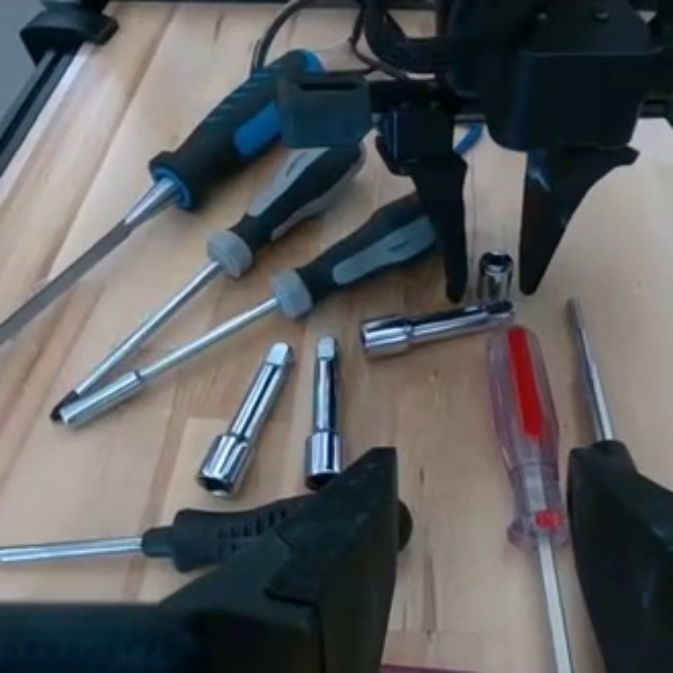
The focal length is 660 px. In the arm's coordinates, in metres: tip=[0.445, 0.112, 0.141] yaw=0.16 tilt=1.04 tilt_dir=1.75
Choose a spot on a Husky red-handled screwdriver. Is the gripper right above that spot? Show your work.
Husky red-handled screwdriver: at (516, 372)
Going straight down, the gripper lands at: (474, 665)
Gap right in the image: about 0.021 m
Gap up in the image: about 0.106 m
Image right, in the arm's axes = (cos(yaw), sin(yaw)) = (cos(0.16), sin(0.16)) = (0.987, 0.159)
Image up, in the arm's axes = (-sin(yaw), cos(yaw)) = (-0.159, 0.987)
Move = gap right * image right + gap up * image up = 0.021 * (0.987, 0.159) + 0.106 * (-0.159, 0.987) = (0.004, 0.108) m
New position = tip + move = (0.445, 0.112) + (0.004, 0.108) = (0.449, 0.220) m
Length of the move = sqrt(0.004^2 + 0.108^2) = 0.108 m
Lined up (within 0.02 m)? 0.108 >= 0.02, so no
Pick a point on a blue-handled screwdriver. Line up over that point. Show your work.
Blue-handled screwdriver: at (237, 133)
Going straight down, the gripper lands at: (474, 665)
Gap right in the image: about -0.112 m
Gap up in the image: about 0.253 m
Image right, in the arm's axes = (cos(yaw), sin(yaw)) = (cos(0.16), sin(0.16)) = (0.987, 0.159)
Image up, in the arm's axes = (-sin(yaw), cos(yaw)) = (-0.159, 0.987)
Move = gap right * image right + gap up * image up = -0.112 * (0.987, 0.159) + 0.253 * (-0.159, 0.987) = (-0.151, 0.232) m
New position = tip + move = (0.445, 0.112) + (-0.151, 0.232) = (0.294, 0.344) m
Length of the move = sqrt((-0.151)^2 + 0.232^2) = 0.277 m
Already lined up (within 0.02 m)? 0.277 >= 0.02, so no
